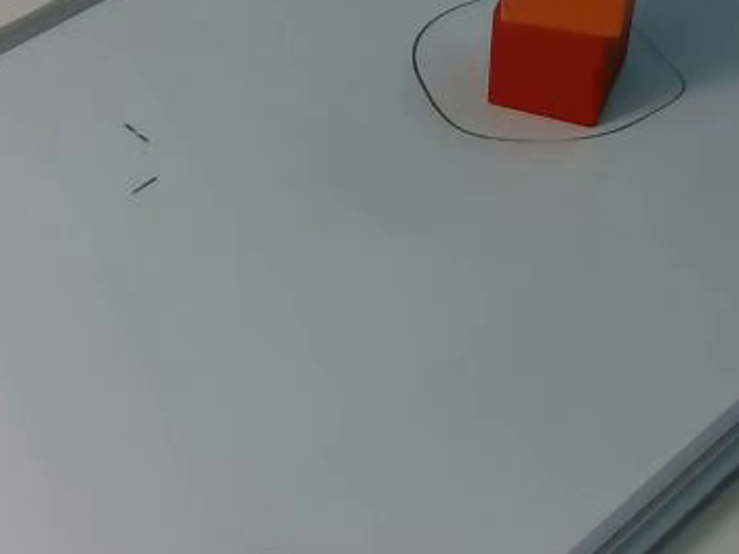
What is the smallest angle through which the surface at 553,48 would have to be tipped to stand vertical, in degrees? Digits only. 5
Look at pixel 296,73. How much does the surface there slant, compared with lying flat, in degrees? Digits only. 1
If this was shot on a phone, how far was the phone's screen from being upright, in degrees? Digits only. 48
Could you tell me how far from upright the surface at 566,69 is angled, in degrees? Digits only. 4
